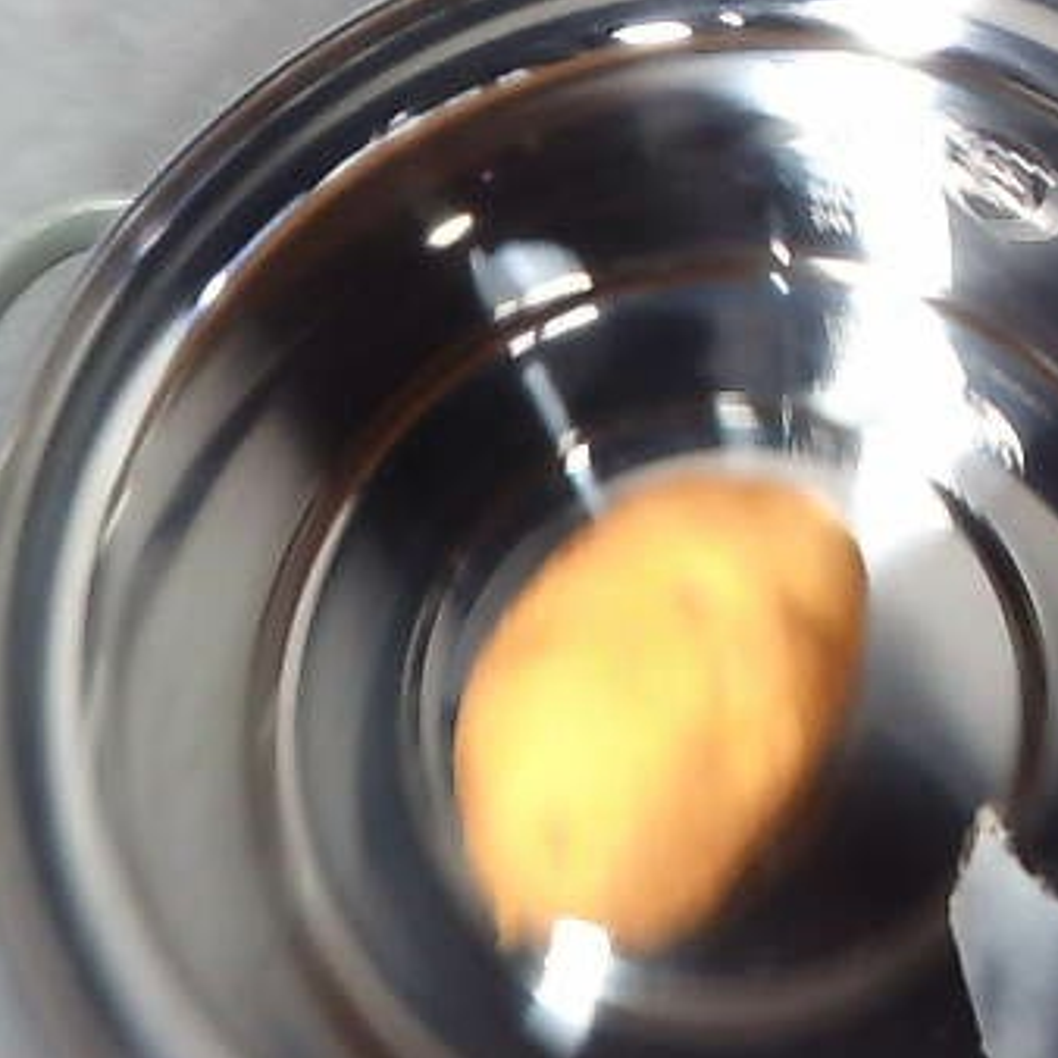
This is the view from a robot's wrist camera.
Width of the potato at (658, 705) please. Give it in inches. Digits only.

2.4

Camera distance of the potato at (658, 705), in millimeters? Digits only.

234

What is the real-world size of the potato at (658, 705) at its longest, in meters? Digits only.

0.097

